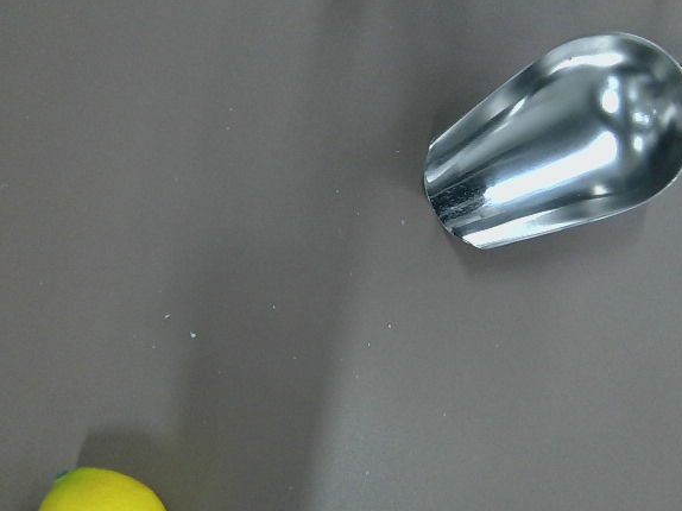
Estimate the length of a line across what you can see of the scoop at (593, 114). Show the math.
Physical size ≈ 9.6 cm
Endpoints: (573, 41), (621, 210)
Size in the image = sqrt((621 - 573)^2 + (210 - 41)^2) = 176 px
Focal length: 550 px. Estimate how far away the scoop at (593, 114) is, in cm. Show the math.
Depth = focal length * physical size / size in the image = 550 * 9.6 / 176 = 30.0 cm
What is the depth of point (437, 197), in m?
0.324
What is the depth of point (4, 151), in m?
0.338
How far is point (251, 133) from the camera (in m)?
0.336
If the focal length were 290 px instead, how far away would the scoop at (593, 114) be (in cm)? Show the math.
Depth = focal length * physical size / size in the image = 290 * 9.6 / 176 = 15.8 cm
